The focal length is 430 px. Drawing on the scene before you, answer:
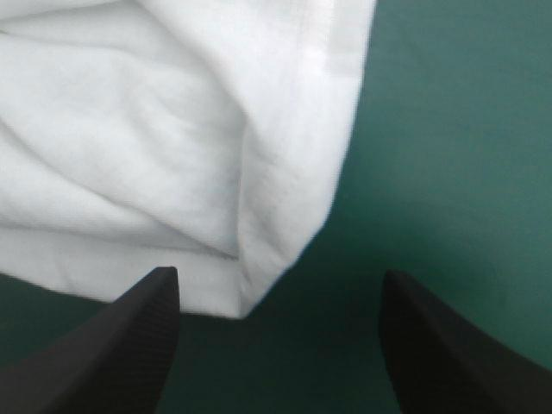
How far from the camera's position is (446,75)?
0.125m

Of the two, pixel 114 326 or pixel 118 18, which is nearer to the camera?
pixel 114 326

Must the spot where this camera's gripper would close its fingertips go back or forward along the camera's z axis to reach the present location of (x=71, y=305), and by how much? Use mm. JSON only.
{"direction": "forward", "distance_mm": 23}

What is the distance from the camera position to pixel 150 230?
0.132 meters

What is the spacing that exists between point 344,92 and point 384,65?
16mm

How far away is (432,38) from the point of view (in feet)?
0.408

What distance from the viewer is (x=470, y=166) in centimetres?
12.6

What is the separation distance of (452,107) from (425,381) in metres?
0.076

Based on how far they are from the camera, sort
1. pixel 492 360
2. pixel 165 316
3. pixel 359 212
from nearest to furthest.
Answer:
pixel 492 360 < pixel 165 316 < pixel 359 212

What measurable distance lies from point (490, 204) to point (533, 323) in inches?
1.50

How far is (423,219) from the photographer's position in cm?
12.9

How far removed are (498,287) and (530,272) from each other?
1.0 centimetres

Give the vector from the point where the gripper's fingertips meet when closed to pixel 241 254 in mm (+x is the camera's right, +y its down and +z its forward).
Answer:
(-11, -12, 6)

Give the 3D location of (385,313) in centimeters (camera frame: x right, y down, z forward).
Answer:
(3.0, 3.4, 11.6)

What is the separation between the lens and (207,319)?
14.1cm

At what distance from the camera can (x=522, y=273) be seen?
12.8 centimetres

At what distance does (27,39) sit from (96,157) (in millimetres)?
43

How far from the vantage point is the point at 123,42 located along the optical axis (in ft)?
0.422

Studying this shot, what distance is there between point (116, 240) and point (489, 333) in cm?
11.9

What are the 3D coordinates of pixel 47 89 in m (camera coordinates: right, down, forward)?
(-0.070, -0.030, 0.132)

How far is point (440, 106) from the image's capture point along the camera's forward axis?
0.413ft

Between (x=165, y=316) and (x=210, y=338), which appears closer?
(x=165, y=316)

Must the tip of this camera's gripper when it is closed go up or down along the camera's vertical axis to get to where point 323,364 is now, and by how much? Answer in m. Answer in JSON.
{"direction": "down", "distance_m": 0.025}

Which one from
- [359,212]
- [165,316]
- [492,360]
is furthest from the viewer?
[359,212]

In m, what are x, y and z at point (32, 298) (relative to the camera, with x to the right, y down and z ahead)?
(-0.083, 0.038, 0.147)

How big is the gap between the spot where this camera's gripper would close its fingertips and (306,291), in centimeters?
1.6
